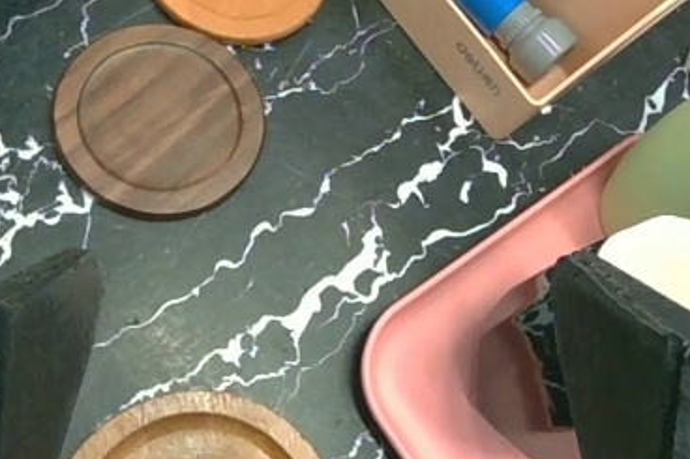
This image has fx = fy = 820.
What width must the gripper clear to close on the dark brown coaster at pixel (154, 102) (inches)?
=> 3.4in
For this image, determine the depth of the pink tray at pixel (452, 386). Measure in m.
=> 0.347m
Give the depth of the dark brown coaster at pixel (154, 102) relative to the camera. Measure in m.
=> 0.351m
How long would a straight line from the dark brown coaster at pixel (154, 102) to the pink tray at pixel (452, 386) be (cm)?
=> 17.7cm
